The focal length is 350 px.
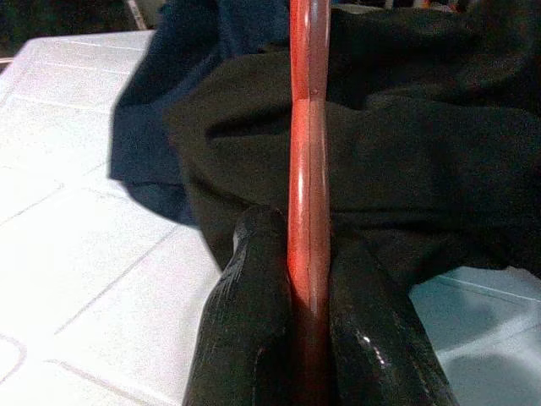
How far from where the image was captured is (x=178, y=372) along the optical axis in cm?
15.7

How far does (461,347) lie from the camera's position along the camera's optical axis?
0.161 m

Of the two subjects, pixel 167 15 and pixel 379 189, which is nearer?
pixel 379 189

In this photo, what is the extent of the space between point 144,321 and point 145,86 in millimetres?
168

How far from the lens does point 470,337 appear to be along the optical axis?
164 millimetres

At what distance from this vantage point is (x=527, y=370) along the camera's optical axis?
153mm

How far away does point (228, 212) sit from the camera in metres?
0.182

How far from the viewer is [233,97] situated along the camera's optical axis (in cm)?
20.4

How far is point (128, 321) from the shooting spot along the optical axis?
17.8 centimetres

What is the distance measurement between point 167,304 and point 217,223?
0.052 metres

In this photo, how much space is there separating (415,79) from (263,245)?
0.185 meters

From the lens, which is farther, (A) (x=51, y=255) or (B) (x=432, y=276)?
(A) (x=51, y=255)

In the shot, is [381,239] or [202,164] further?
[202,164]

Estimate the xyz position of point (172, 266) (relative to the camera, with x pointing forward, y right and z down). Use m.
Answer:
(0.206, -0.060, 0.038)

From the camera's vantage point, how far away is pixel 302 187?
0.073 metres

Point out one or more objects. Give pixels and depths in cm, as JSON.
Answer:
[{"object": "red bar", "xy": [308, 169], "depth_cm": 7.5}]

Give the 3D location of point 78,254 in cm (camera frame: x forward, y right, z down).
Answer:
(21.7, -12.4, 3.2)
